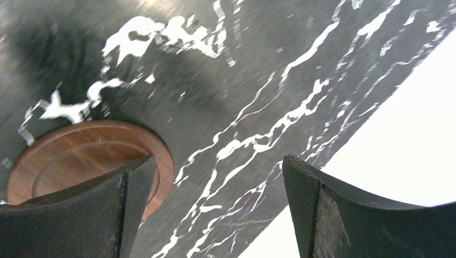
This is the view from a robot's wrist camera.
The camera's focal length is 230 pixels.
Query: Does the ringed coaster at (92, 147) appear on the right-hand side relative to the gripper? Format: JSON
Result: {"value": false}
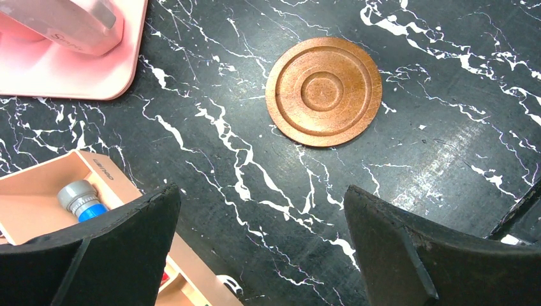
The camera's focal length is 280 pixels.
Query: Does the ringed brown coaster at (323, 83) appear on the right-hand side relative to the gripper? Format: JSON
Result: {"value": true}
